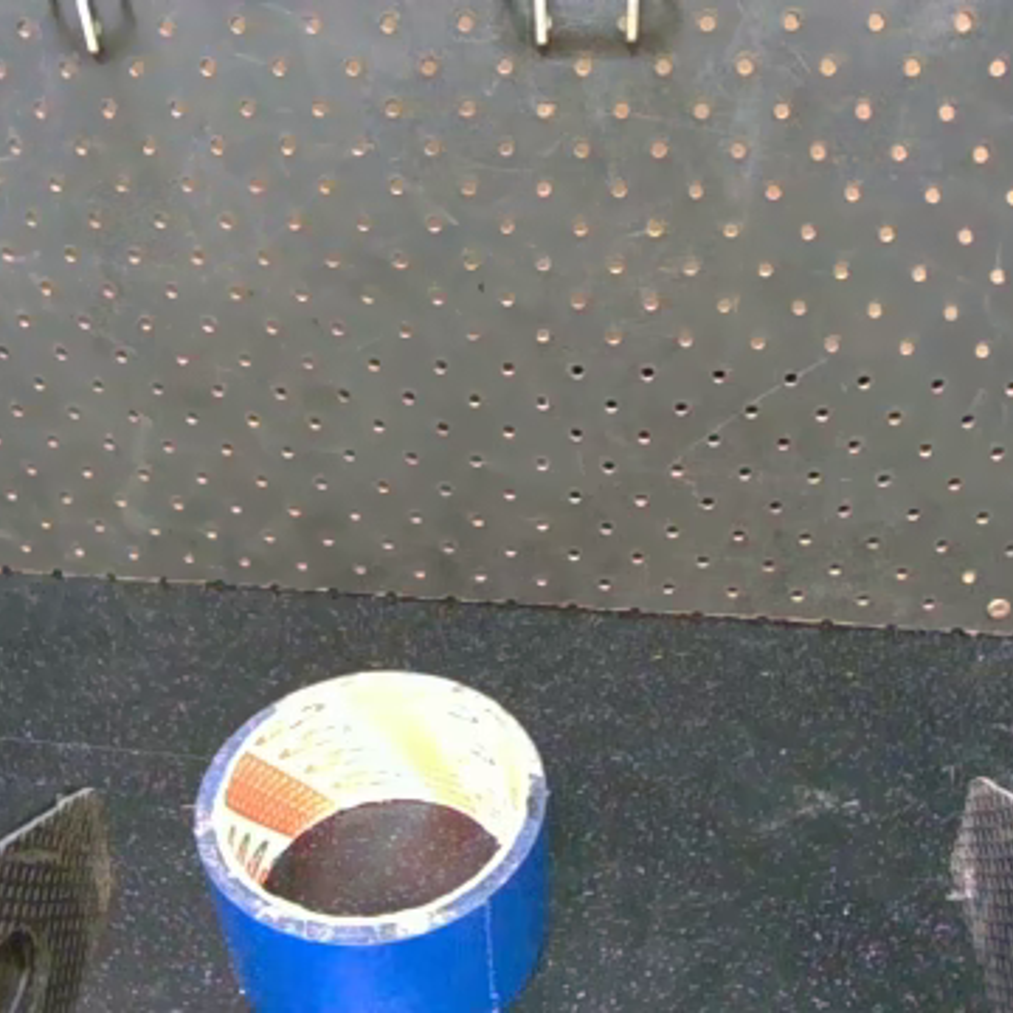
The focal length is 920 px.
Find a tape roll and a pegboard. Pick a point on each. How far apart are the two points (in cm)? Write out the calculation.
Tape roll: at (384, 735), depth: about 28.3 cm
Pegboard: at (879, 313), depth: about 31.3 cm
Difference across the image: about 21.3 cm
Depth difference = 31.3 - 28.3 = 3.0 cm
Total distance = sqrt(difference across the image^2 + depth difference^2) = sqrt(21.3^2 + 3.0^2) = 21.5 cm
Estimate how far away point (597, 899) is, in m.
0.26
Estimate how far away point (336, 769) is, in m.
0.28
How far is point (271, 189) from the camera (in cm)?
32.3
